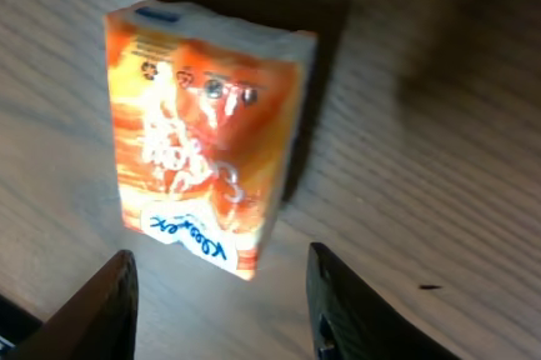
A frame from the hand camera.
**Before the grasp: does the orange tissue pack fit within a 3 centimetres grip aperture? True or false?**
false

**What's the biggest dimension of the orange tissue pack? Report lengths in centimetres. Roughly is fine.**
7

**Estimate how far from the lens the orange tissue pack is. Report lengths in centimetres. Roughly is fine.**
10

